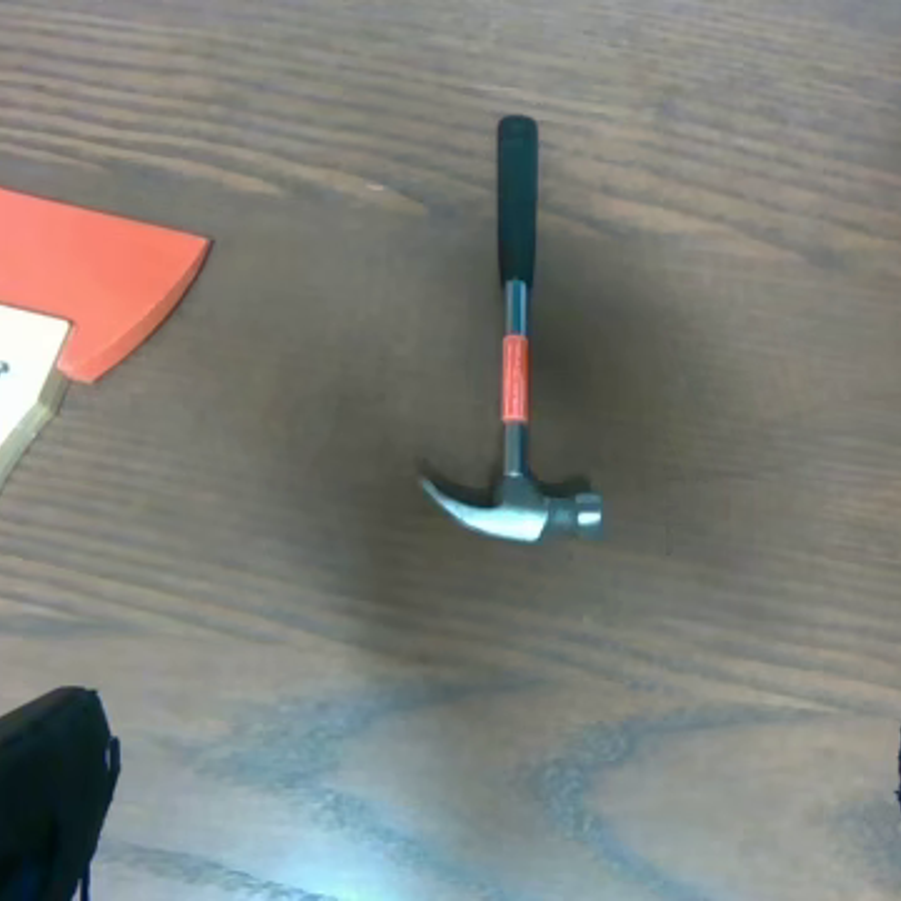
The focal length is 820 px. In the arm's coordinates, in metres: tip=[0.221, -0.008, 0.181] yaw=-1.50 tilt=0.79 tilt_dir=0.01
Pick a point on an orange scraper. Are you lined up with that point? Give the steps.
Orange scraper: at (71, 276)
Where the gripper would land if lowered vertically: (465, 732)
Offset right in the image ≈ -0.156 m
Offset up in the image ≈ 0.163 m
Image right, in the arm's axes = (cos(yaw), sin(yaw)) = (cos(-1.50), sin(-1.50)) = (0.071, -0.997)
Image up, in the arm's axes = (-sin(yaw), cos(yaw)) = (0.997, 0.071)
Move = offset right × image right + offset up × image up = -0.156 × (0.071, -0.997) + 0.163 × (0.997, 0.071) = (0.151, 0.167) m
Goal = tip + move = (0.221, -0.008) + (0.151, 0.167) = (0.372, 0.159) m
Distance to move = √(0.151² + 0.167²) = 0.225 m
Lined up (within 0.02 m)? 0.225 ≥ 0.02, so no
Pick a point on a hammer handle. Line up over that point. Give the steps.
Hammer handle: at (516, 128)
Where the gripper would land if lowered vertically: (465, 732)
Offset right in the image ≈ 0.014 m
Offset up in the image ≈ 0.245 m
Image right, in the arm's axes = (cos(yaw), sin(yaw)) = (cos(-1.50), sin(-1.50)) = (0.071, -0.997)
Image up, in the arm's axes = (-sin(yaw), cos(yaw)) = (0.997, 0.071)
Move = offset right × image right + offset up × image up = 0.014 × (0.071, -0.997) + 0.245 × (0.997, 0.071) = (0.245, 0.003) m
Goal = tip + move = (0.221, -0.008) + (0.245, 0.003) = (0.466, -0.005) m
Distance to move = √(0.245² + 0.003²) = 0.245 m
Lined up to begin with (within 0.02 m)? 0.245 ≥ 0.02, so no
